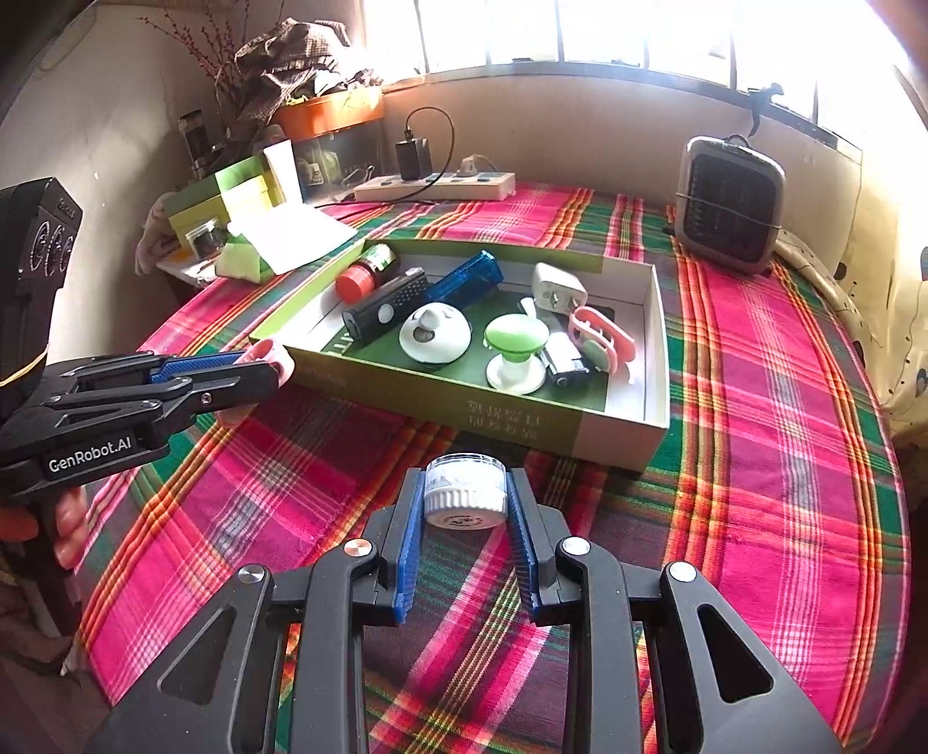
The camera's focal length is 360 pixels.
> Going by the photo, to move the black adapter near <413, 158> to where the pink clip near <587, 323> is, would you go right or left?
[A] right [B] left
[A]
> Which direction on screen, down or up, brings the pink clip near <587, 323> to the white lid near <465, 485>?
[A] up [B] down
[B]
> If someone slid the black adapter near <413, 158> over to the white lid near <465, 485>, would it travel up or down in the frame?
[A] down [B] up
[A]
